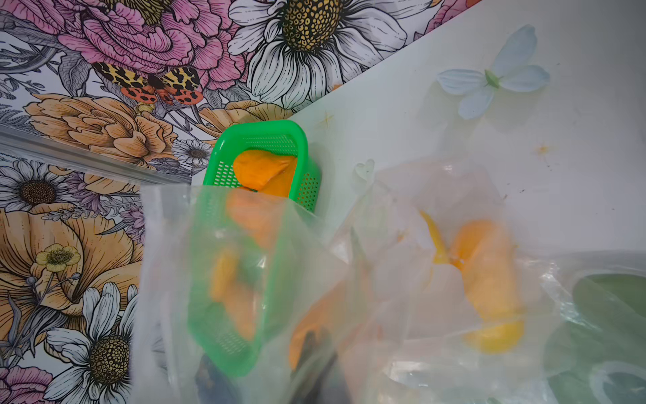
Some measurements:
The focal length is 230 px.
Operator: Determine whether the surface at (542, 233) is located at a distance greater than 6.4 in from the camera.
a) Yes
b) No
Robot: a) Yes
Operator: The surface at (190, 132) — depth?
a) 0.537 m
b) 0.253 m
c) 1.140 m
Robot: a) 0.537 m
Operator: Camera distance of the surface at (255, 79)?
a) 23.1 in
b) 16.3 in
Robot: b) 16.3 in
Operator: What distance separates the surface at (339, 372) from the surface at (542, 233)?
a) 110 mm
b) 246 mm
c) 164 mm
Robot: b) 246 mm
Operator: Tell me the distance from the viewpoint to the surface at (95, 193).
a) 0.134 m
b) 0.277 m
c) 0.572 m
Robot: c) 0.572 m
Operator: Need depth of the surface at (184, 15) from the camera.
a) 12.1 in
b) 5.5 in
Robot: a) 12.1 in
